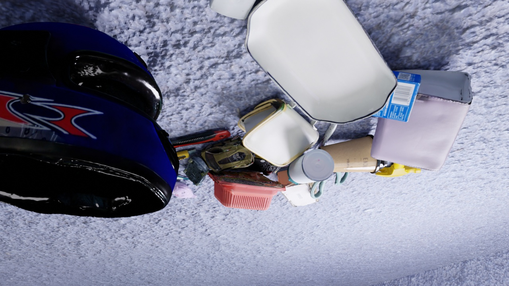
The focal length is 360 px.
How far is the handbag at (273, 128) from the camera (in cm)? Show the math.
Endpoints: (251, 111), (300, 155)
True size ≈ 13.7 cm
Size in the image = sqrt((300 - 251)^2 + (155 - 111)^2) = 66 px
Distance from the camera = focal length * true size / size in the image = 360 * 13.7 / 66 = 74.7 cm
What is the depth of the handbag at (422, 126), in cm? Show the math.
Endpoints: (438, 70), (406, 165)
True size ≈ 19.5 cm
Size in the image = sqrt((438 - 406)^2 + (165 - 70)^2) = 100 px
Distance from the camera = focal length * true size / size in the image = 360 * 19.5 / 100 = 70.2 cm
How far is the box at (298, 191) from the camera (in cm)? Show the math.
Endpoints: (285, 170), (298, 206)
True size ≈ 10.9 cm
Size in the image = sqrt((298 - 285)^2 + (206 - 170)^2) = 38 px
Distance from the camera = focal length * true size / size in the image = 360 * 10.9 / 38 = 103.3 cm
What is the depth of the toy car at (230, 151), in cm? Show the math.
Endpoints: (207, 165), (250, 150)
True size ≈ 10.2 cm
Size in the image = sqrt((250 - 207)^2 + (165 - 150)^2) = 46 px
Distance from the camera = focal length * true size / size in the image = 360 * 10.2 / 46 = 79.8 cm
